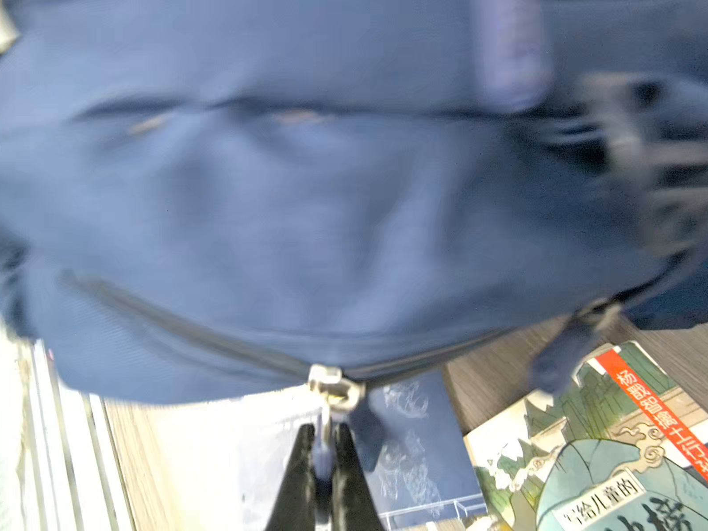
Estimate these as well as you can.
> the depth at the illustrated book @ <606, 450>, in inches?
about 8.8 inches
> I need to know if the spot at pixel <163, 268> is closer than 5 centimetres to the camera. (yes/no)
no
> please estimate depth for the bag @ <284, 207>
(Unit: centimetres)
about 6.0 centimetres
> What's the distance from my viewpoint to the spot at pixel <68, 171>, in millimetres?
about 62 millimetres
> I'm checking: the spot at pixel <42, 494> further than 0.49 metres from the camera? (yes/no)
no
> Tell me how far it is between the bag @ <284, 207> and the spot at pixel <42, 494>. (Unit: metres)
about 0.405 metres
